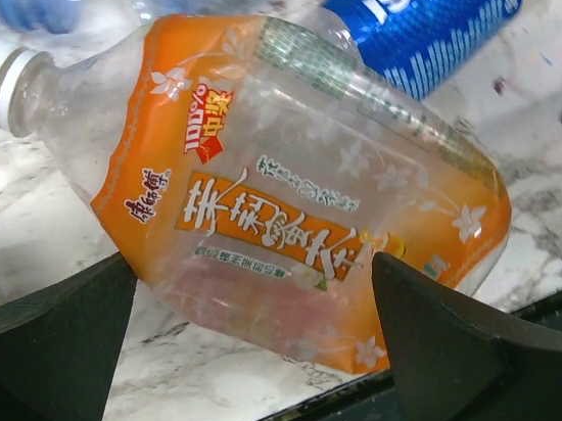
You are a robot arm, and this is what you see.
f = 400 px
[INFO] depth of the point at (45, 22) (m): 0.147
[INFO] the point at (506, 373)/the point at (217, 3) closer to camera: point at (506, 373)
[INFO] 3D distance between the point at (2, 2) and the point at (217, 3) (m): 0.087
[INFO] straight-line distance the point at (506, 373) to the point at (224, 139) (m): 0.090
